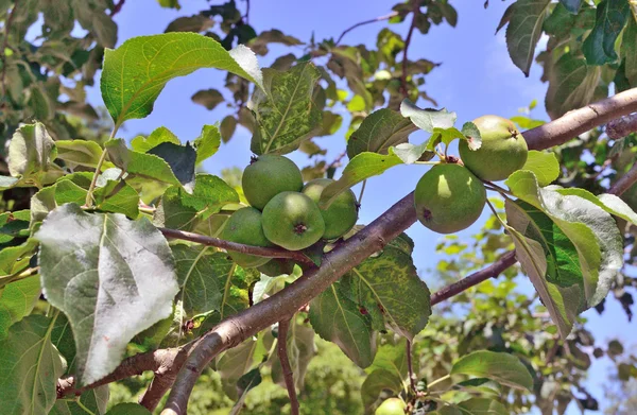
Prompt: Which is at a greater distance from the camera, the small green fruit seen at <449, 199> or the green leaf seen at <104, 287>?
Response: The small green fruit.

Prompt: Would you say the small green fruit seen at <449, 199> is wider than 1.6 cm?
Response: Yes.

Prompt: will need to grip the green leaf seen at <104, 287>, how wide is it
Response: 6.0 cm.

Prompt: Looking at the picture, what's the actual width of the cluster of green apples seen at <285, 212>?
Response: 7.5 cm.

